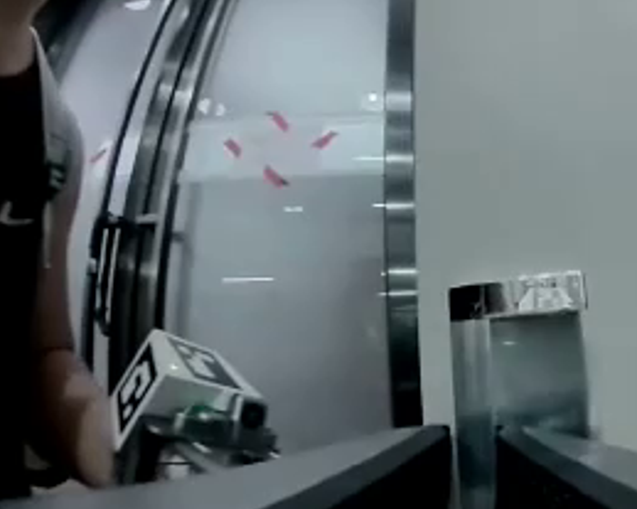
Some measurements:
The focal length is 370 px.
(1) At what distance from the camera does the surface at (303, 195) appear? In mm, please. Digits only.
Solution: 1194
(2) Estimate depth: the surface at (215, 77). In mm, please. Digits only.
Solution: 1408
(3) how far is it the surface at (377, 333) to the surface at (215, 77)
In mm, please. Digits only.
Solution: 1101
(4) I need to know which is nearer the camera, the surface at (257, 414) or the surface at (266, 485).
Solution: surface at (266, 485)
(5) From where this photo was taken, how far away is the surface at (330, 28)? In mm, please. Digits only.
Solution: 1355
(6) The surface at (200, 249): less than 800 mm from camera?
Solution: Nope.
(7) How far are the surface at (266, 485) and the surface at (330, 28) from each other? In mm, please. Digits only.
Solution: 1566
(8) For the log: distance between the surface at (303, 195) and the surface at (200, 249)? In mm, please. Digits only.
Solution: 364
